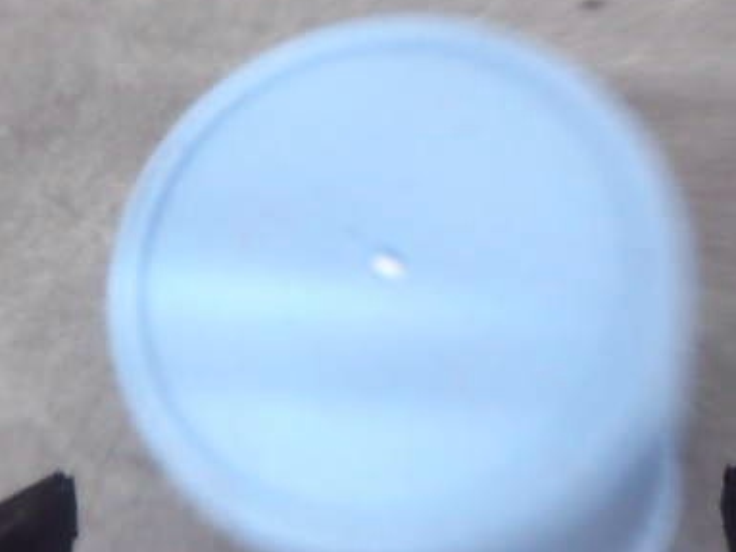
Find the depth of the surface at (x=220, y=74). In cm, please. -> 23.0
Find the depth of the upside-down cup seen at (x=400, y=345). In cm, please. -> 8.0
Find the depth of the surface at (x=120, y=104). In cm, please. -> 23.2
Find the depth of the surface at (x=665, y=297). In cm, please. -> 7.8
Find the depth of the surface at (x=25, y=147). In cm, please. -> 23.2
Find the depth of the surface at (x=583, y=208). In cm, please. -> 8.2
